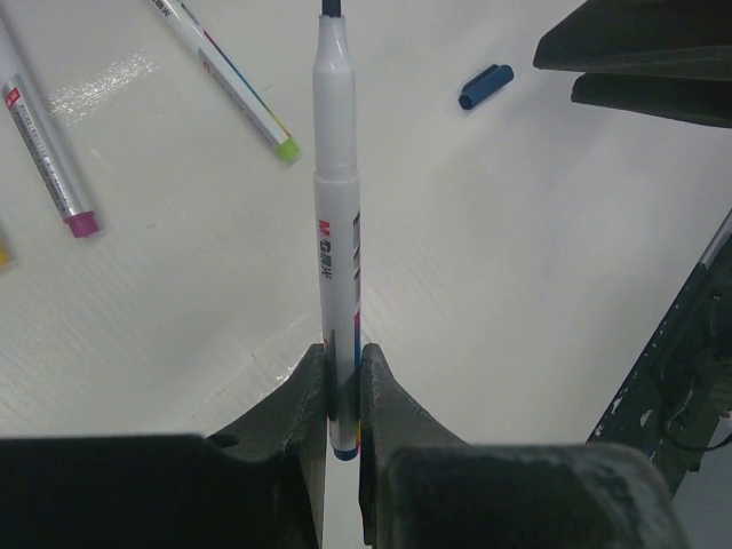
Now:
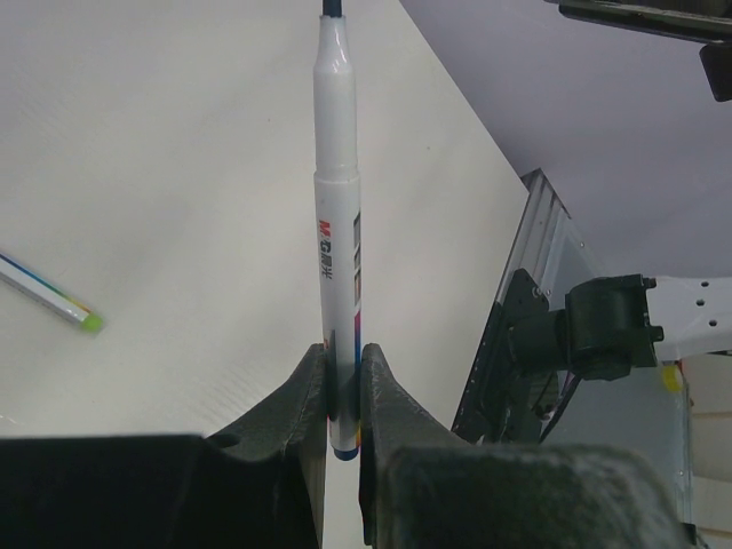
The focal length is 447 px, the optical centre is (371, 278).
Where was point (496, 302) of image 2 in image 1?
[701, 263]
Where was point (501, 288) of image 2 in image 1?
[710, 249]
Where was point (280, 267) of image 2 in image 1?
[482, 148]
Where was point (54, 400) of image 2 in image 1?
[240, 223]
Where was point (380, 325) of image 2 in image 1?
[570, 249]
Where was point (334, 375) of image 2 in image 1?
on the gripper
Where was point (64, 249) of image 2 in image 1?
[274, 62]
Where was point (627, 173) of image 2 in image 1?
out of view
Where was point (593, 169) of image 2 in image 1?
out of view
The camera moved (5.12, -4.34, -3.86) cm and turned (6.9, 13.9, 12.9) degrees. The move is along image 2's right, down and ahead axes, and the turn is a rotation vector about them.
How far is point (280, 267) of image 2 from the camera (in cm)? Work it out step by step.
Match in image 1: (482, 148)
Lens distortion: small
Corrected for the turn = (482, 148) rotated by (-6.9, -13.9, -12.9) degrees = (347, 198)
Parallax in y = 198 − 267 = -69 px
Pixels from centre = 198 − 278 = -80 px
Depth = (focal length × move down − pixels from centre × move ahead) ÷ parallax = (447 × (-4.34) − (-80) × (-3.86)) ÷ (-69) = (-1939.98 − 308.8) ÷ (-69) = -2248.78 ÷ (-69) = 32.6 cm
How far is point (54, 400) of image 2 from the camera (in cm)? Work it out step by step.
Match in image 1: (240, 223)
Lens distortion: small
Corrected for the turn = (240, 223) rotated by (-6.9, -13.9, -12.9) degrees = (108, 321)
Parallax in y = 321 − 400 = -79 px
Pixels from centre = 321 − 278 = 43 px
Depth = (focal length × move down − pixels from centre × move ahead) ÷ parallax = (447 × (-4.34) − 43 × (-3.86)) ÷ (-79) = (-1939.98 − (-165.98)) ÷ (-79) = -1774 ÷ (-79) = 22.5 cm
